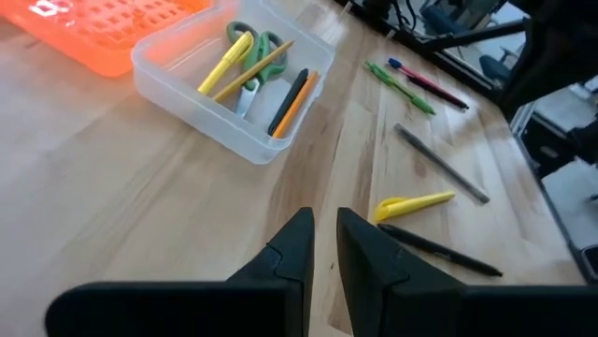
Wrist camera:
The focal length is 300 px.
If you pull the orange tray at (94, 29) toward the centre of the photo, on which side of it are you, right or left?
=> right
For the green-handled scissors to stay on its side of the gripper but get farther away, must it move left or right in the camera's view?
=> left
